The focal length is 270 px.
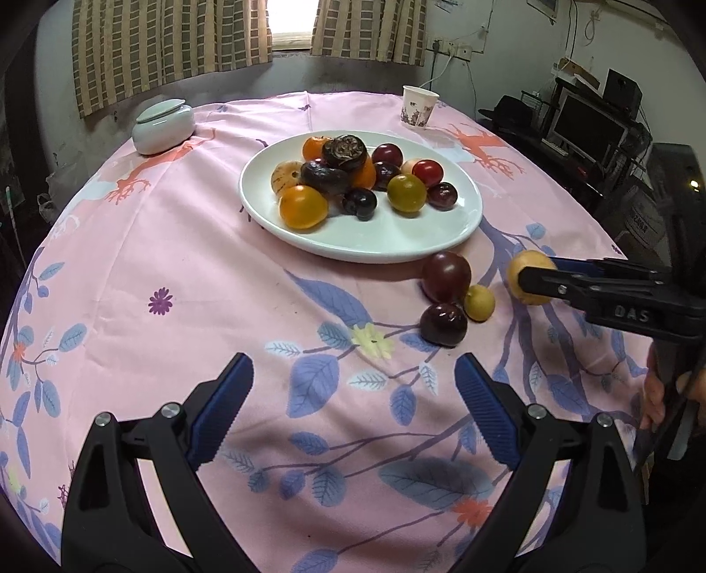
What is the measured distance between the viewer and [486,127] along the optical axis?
1134 mm

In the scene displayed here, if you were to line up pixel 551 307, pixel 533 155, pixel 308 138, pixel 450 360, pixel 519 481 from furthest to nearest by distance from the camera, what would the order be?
pixel 533 155
pixel 308 138
pixel 551 307
pixel 450 360
pixel 519 481

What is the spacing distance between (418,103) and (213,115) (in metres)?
0.446

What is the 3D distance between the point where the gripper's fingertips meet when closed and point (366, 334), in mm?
51

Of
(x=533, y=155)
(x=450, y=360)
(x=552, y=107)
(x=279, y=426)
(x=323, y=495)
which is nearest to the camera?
(x=323, y=495)

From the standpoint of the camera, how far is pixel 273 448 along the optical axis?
126 mm

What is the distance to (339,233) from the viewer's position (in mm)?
239

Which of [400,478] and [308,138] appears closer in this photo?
[400,478]

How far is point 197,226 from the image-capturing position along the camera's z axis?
0.239 meters

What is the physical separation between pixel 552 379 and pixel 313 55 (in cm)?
112.5

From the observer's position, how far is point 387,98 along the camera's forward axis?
597mm

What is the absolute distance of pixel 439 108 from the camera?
0.597m

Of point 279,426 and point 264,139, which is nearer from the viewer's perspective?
point 279,426

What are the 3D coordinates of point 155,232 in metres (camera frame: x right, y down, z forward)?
(-0.211, -0.051, 0.231)

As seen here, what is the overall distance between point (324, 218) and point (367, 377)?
152mm

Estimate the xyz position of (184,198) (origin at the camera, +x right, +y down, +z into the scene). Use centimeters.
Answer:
(-20.2, -9.8, 27.0)

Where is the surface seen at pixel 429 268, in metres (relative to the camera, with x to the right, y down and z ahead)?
(0.055, -0.008, 0.188)

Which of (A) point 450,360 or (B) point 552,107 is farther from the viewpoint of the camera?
(B) point 552,107

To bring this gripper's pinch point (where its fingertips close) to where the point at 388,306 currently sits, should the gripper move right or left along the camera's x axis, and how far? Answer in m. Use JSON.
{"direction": "right", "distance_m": 0.026}

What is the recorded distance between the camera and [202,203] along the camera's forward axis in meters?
0.263

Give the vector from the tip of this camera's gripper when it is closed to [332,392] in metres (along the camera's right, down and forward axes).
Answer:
(-0.012, 0.032, 0.021)

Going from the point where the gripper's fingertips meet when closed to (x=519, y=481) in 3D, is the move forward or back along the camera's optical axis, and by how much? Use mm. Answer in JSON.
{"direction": "back", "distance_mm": 88}

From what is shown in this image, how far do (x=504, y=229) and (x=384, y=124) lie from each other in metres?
0.331

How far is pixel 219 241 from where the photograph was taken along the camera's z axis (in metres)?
0.226

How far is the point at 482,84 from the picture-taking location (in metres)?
1.014

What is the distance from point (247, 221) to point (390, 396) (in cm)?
20.1

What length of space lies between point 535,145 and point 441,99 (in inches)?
19.77
